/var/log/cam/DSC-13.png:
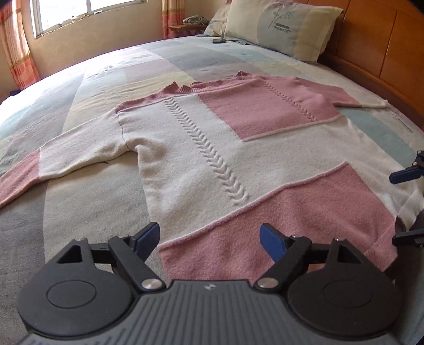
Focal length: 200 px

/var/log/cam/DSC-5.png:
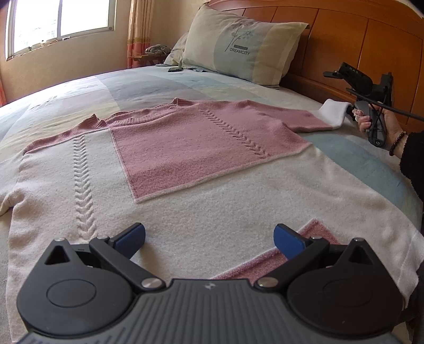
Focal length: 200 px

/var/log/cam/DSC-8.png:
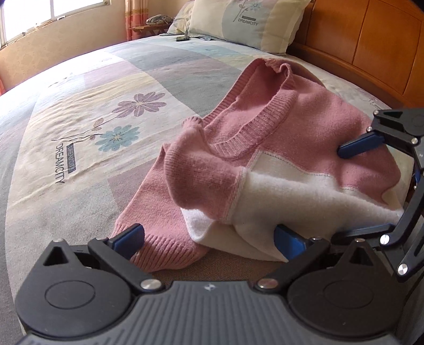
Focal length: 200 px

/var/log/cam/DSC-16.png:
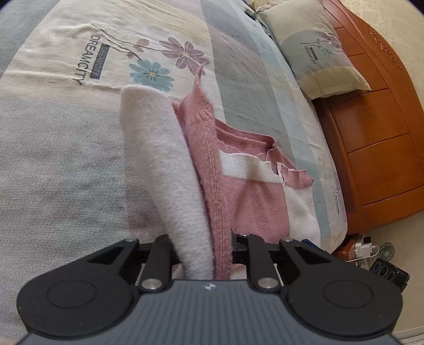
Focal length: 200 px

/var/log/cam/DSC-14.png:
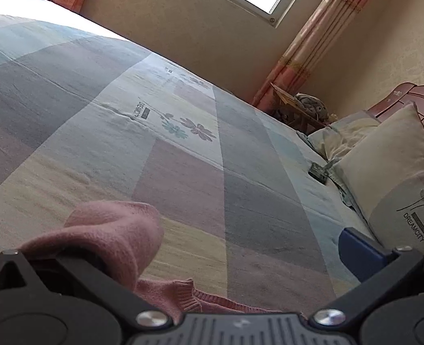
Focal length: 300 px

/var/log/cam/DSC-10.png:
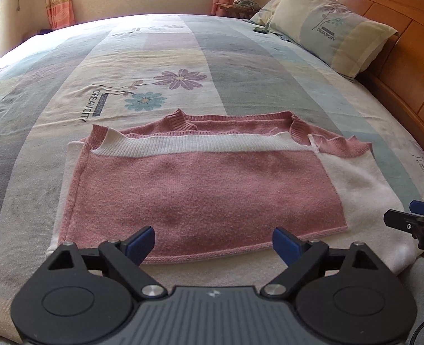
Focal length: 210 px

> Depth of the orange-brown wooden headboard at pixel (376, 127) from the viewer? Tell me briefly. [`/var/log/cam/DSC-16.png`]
Around 68 cm.
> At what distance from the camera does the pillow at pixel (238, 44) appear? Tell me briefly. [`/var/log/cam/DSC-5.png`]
Around 72 cm.
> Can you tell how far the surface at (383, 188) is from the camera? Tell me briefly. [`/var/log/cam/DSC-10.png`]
Roughly 26 cm from the viewpoint.
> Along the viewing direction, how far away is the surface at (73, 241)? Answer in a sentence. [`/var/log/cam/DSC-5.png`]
The camera is 13 cm from the surface at (73, 241).
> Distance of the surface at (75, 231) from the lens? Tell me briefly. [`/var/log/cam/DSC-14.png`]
10 cm or so.
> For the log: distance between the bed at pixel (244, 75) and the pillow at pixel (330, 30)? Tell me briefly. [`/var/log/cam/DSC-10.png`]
About 59 cm apart.
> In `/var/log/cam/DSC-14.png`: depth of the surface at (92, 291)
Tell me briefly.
7 cm.
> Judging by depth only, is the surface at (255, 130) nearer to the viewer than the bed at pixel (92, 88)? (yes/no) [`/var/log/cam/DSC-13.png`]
yes
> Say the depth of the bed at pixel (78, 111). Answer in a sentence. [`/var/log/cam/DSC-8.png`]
I'd estimate 33 cm.
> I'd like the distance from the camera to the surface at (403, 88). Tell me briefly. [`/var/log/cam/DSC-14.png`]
Roughly 142 cm.
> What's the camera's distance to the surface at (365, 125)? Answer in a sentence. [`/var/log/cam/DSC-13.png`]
It's roughly 36 cm from the lens.
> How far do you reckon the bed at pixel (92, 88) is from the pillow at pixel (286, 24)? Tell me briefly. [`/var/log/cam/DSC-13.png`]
About 86 cm apart.
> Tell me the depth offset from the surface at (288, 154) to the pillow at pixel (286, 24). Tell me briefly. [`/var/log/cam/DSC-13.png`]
Roughly 38 cm farther from the camera.
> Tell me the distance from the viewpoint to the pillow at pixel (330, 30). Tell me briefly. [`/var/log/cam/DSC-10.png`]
Maybe 63 cm.
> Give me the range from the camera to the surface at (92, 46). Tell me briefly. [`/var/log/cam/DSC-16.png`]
Somewhere near 20 cm.
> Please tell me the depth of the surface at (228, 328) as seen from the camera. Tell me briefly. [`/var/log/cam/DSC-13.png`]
Looks like 4 cm.
